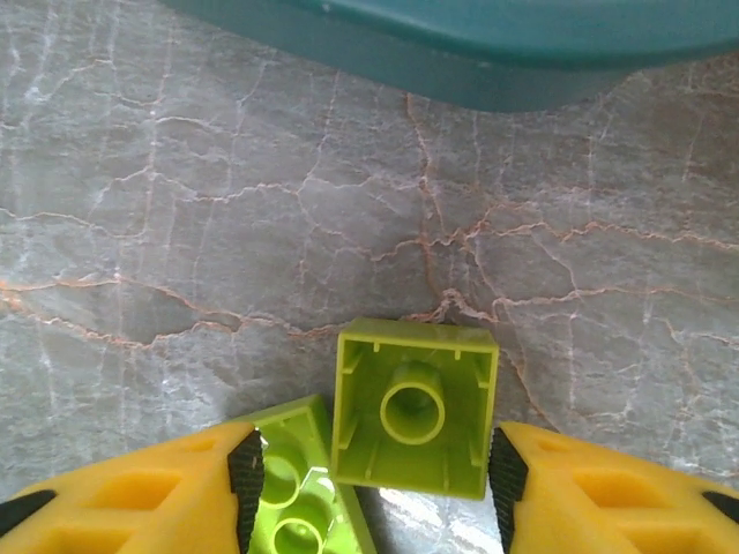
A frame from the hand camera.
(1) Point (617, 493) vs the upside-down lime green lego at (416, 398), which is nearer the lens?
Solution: point (617, 493)
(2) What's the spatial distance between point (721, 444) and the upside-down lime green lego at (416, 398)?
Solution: around 73 millimeters
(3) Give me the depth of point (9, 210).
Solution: around 125 millimeters
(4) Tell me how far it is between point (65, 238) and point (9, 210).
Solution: around 19 millimeters
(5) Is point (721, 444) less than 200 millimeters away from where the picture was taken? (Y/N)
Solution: Y
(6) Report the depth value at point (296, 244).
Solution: around 115 millimeters
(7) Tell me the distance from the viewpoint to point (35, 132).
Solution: around 122 millimeters
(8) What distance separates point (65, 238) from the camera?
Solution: around 123 millimeters
